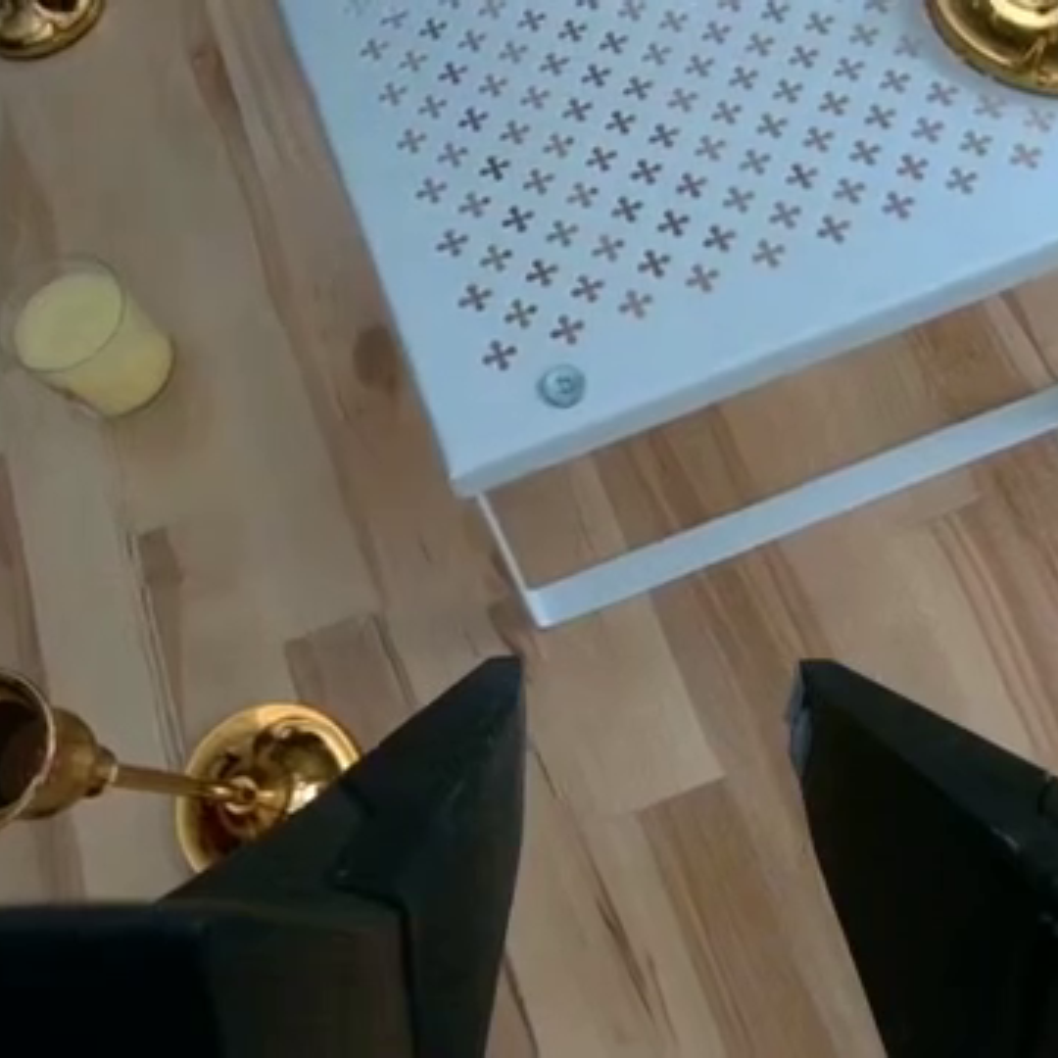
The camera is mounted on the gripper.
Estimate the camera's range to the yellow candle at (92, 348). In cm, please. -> 35.3 centimetres or so.
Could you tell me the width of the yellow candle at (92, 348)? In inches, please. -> Something like 2.3 inches.
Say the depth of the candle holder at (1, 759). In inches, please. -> Looks like 7.7 inches.
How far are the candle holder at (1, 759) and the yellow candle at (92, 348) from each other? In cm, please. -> Roughly 20.5 centimetres.
